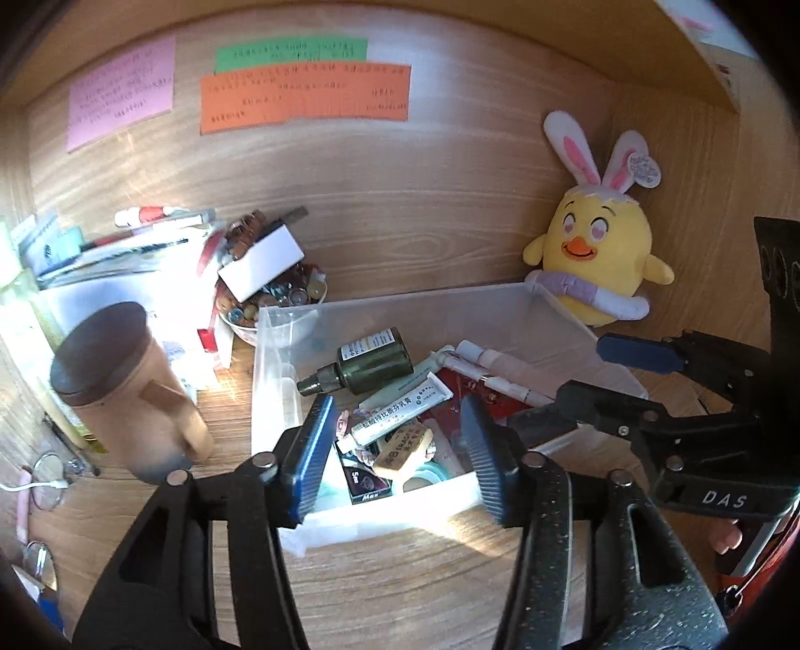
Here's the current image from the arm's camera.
Suppose the white tube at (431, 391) and the yellow chick plush switched positions. On which side of the white tube would the yellow chick plush then be, right or left?
Answer:
left
Viewed from the camera, which direction does the yellow chick plush move if it trades places with the white tube: right or left?
Answer:
left
